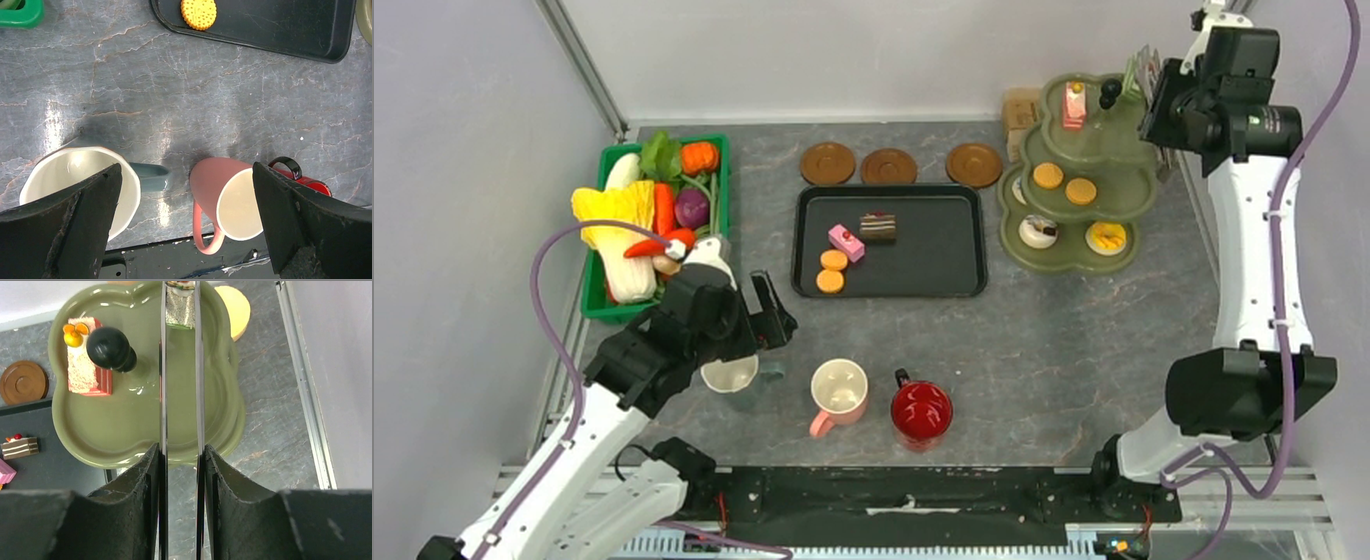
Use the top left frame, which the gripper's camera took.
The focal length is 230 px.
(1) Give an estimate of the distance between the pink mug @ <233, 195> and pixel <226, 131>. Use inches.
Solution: 4
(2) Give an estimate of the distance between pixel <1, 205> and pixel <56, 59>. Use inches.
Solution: 7
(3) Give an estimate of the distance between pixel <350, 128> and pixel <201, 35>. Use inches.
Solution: 14
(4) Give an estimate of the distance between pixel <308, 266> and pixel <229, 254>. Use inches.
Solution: 13
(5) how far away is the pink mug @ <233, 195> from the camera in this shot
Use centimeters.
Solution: 29
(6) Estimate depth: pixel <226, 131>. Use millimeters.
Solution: 342
